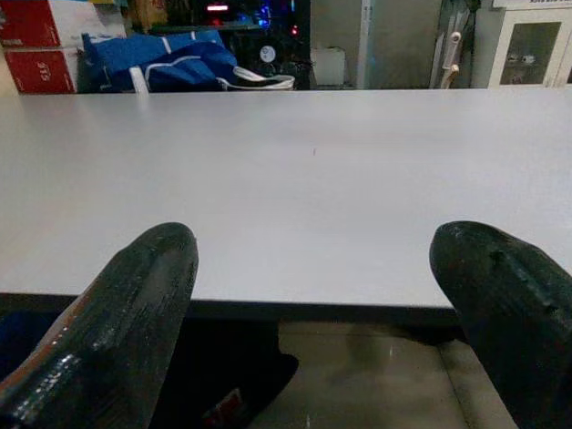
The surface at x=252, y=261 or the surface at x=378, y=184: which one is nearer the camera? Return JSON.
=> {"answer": "surface at x=252, y=261"}
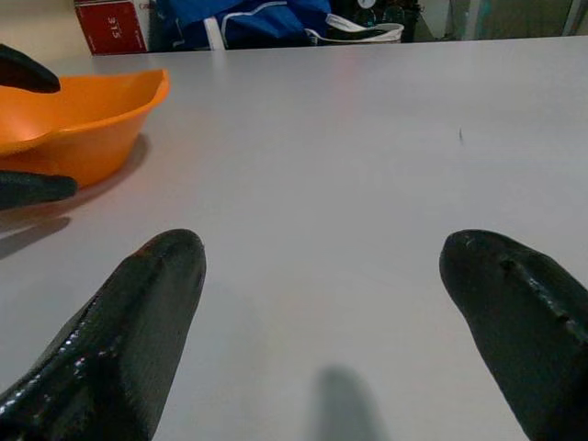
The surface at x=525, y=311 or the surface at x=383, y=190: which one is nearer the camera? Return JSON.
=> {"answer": "surface at x=525, y=311"}
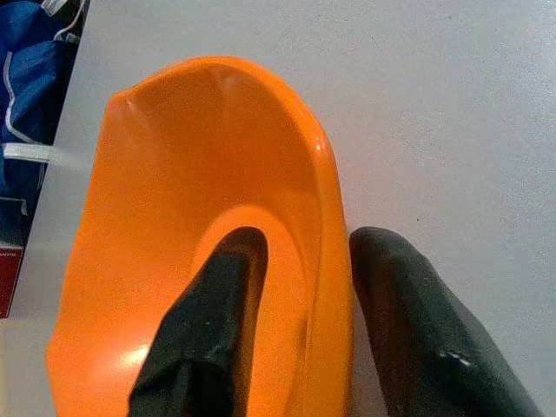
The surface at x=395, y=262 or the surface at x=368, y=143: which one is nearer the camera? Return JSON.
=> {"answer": "surface at x=395, y=262"}
